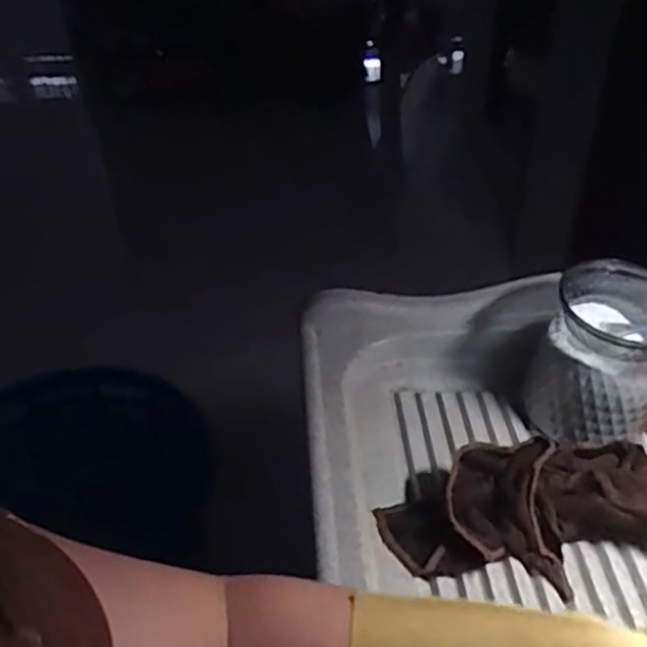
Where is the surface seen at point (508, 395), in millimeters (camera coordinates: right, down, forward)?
(159, 62, 624)

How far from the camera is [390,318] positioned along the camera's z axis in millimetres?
641

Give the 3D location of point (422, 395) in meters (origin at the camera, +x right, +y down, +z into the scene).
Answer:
(0.084, 0.062, 0.622)

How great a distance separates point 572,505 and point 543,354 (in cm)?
12.7

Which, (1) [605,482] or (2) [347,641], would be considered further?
(1) [605,482]

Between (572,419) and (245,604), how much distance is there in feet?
1.029

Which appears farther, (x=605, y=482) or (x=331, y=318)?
(x=331, y=318)

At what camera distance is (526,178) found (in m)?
2.104

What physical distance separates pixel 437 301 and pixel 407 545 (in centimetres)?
22.8

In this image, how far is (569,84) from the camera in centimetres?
181.6

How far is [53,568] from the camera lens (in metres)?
0.278

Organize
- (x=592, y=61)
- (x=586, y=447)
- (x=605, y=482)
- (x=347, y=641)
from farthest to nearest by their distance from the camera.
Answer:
(x=592, y=61)
(x=586, y=447)
(x=605, y=482)
(x=347, y=641)

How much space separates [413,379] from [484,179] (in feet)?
5.597

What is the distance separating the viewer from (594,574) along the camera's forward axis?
0.507m

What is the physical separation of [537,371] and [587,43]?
4.507 ft

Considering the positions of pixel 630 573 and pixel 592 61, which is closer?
pixel 630 573

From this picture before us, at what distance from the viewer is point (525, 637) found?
1.123 feet

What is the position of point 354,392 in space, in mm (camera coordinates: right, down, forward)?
(26, 57, 599)

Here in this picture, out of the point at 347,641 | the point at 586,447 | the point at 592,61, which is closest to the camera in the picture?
the point at 347,641

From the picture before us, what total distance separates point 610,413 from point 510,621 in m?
0.252

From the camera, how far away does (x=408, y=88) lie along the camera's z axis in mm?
2633

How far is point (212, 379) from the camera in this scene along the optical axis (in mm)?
1505

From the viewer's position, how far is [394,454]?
1.958 ft
